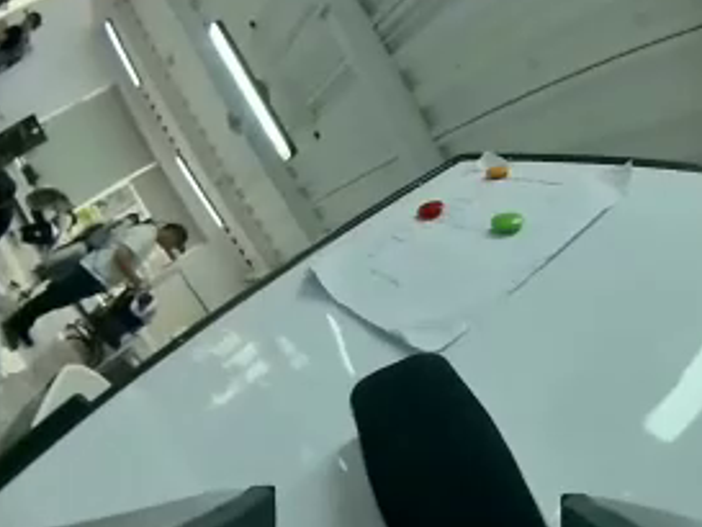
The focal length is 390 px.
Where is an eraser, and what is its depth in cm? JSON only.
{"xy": [453, 482], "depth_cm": 12.9}
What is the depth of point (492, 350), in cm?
22.5
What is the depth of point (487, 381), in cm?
20.7
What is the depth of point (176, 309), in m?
5.036
